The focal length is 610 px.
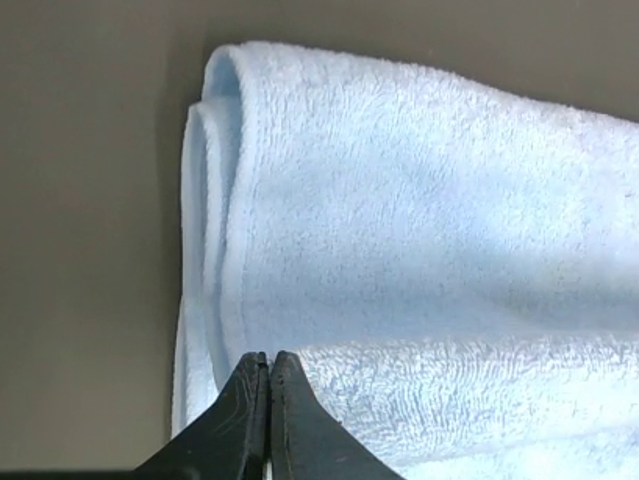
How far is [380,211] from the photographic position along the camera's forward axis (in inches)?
8.35

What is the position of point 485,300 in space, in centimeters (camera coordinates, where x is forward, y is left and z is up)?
(23.8, -6.3, -2.4)

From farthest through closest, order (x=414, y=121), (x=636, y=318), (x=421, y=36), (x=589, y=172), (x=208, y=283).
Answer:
(x=636, y=318)
(x=589, y=172)
(x=421, y=36)
(x=414, y=121)
(x=208, y=283)

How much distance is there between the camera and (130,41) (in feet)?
0.604

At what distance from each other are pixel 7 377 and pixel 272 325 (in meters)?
0.084

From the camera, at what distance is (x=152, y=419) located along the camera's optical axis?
0.201 m

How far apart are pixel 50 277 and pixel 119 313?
0.024 m

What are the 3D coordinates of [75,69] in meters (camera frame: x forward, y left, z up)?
(0.177, 0.072, 0.050)

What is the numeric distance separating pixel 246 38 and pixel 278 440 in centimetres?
14.8

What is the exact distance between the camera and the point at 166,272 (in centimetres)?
19.8

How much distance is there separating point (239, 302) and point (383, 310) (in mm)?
55

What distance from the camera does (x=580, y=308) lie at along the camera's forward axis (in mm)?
263

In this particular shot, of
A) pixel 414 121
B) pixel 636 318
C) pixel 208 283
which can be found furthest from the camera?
pixel 636 318

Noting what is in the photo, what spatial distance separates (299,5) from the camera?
0.209m

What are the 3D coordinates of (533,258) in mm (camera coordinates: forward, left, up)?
(249, -84, -8)

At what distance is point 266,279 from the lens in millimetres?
193

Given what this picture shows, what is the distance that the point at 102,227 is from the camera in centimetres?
18.6

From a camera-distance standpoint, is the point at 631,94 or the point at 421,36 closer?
the point at 421,36

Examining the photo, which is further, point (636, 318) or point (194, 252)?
point (636, 318)

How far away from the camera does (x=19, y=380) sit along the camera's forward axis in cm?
17.9

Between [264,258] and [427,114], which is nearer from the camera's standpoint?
[264,258]

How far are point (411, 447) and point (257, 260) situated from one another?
0.072 meters

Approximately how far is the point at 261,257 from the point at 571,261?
5.47 inches
